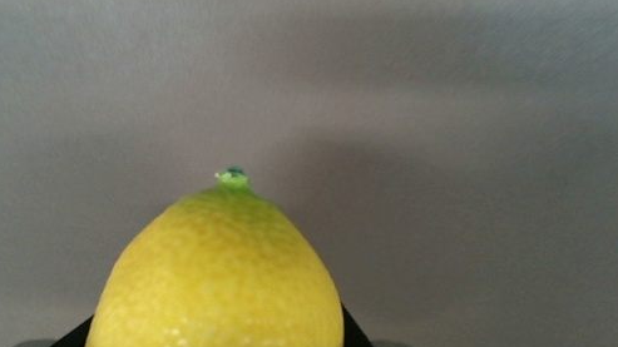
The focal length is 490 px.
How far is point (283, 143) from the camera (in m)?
0.214
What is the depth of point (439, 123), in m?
0.208
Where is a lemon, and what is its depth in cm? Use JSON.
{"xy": [217, 333], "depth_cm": 9.8}
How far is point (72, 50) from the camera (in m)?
0.211
